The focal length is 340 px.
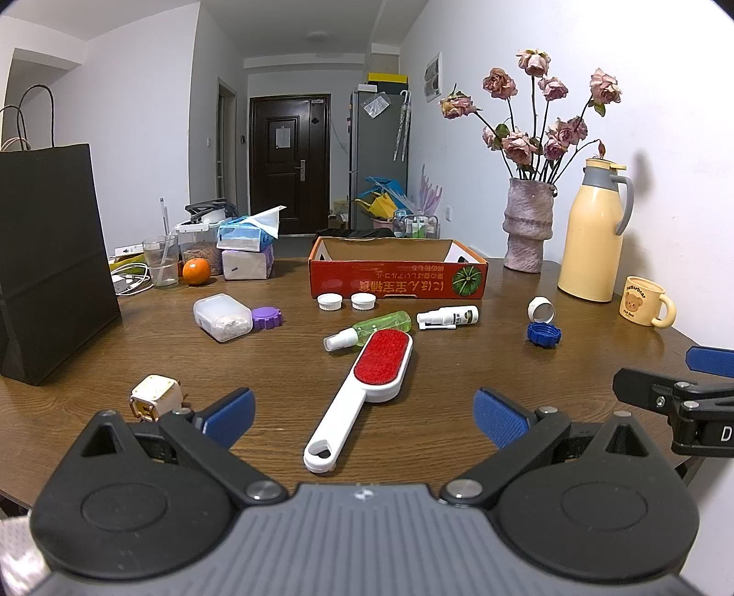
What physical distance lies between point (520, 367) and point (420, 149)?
2.702 metres

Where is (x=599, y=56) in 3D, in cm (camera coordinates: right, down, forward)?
(69.6, -74.3, 62.7)

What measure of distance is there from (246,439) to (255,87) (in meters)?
5.135

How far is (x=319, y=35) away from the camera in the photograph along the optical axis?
316.0cm

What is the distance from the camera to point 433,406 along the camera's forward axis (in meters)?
0.340

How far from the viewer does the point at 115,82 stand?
1.976 meters

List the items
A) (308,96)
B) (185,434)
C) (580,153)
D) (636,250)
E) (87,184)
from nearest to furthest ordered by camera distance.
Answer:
(185,434)
(87,184)
(636,250)
(580,153)
(308,96)

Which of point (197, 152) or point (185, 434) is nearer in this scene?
point (185, 434)

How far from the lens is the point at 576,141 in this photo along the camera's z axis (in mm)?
639

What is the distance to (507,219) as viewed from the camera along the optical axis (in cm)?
81.8

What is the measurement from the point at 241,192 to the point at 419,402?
4649 millimetres

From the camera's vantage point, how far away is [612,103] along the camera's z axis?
645mm

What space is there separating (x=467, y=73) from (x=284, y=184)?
11.615 ft

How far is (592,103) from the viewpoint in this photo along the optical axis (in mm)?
547

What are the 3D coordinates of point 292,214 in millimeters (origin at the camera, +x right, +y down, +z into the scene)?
(-1061, -1331, 4810)

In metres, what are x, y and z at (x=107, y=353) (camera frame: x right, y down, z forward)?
(-0.382, 0.070, 0.399)

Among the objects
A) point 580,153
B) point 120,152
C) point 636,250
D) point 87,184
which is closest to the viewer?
point 87,184

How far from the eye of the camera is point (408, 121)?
9.609 ft

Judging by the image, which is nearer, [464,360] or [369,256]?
[464,360]

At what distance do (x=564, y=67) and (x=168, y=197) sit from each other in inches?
114.86

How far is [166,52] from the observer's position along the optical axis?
199.1 centimetres

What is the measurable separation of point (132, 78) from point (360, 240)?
9.957 feet
